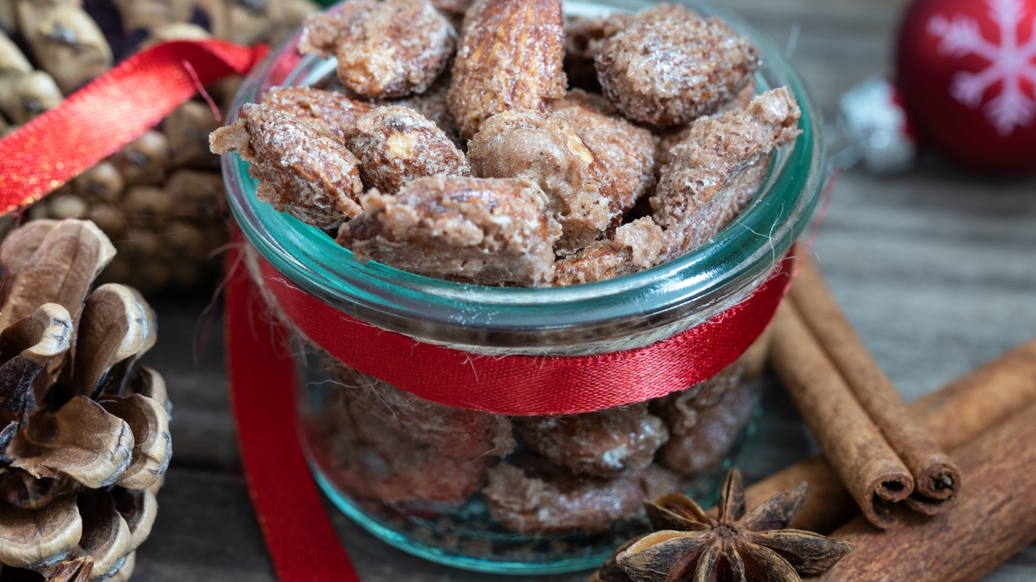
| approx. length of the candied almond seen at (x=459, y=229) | 1.0 inches |
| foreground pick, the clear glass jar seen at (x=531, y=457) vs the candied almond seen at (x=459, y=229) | The candied almond |
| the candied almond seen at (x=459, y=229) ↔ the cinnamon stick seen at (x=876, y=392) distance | 3.5 inches |
